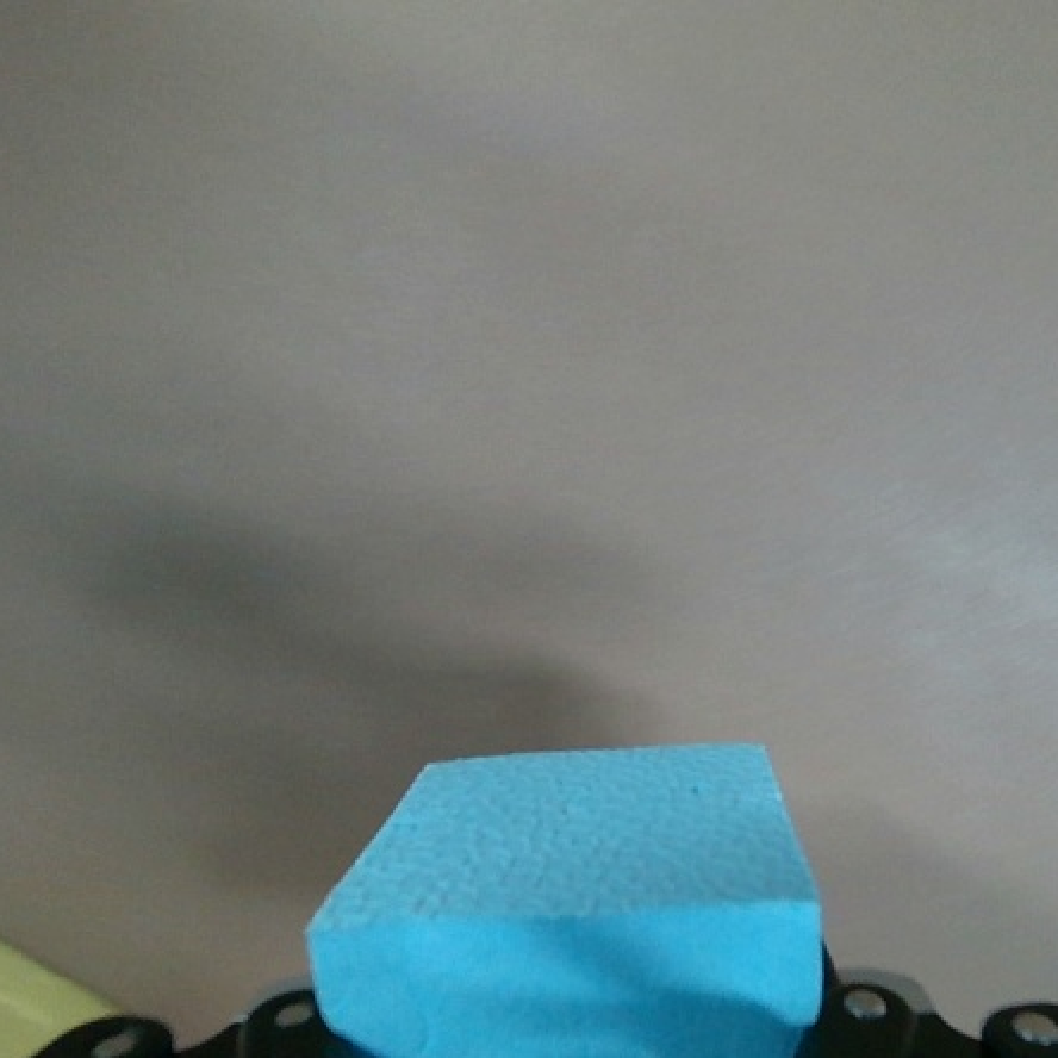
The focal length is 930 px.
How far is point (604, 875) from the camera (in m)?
0.111
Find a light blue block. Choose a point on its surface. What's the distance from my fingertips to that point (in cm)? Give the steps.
Where the fingertips would meet: pixel (602, 911), depth: about 16.4 cm
Light blue block: pixel (575, 935), depth: about 10.2 cm
Forward = object depth - fingertip depth = 10.2 - 16.4 = -6.2 cm
Right of the fingertips: about 0.1 cm
Down from the fingertips: about -2.0 cm
Distance = sqrt(forward^2 + right^2 + down^2) = sqrt((-6.2)^2 + 0.1^2 + (-2.0)^2) = 6.5 cm
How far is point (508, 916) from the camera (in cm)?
10.2
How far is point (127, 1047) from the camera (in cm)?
10.4
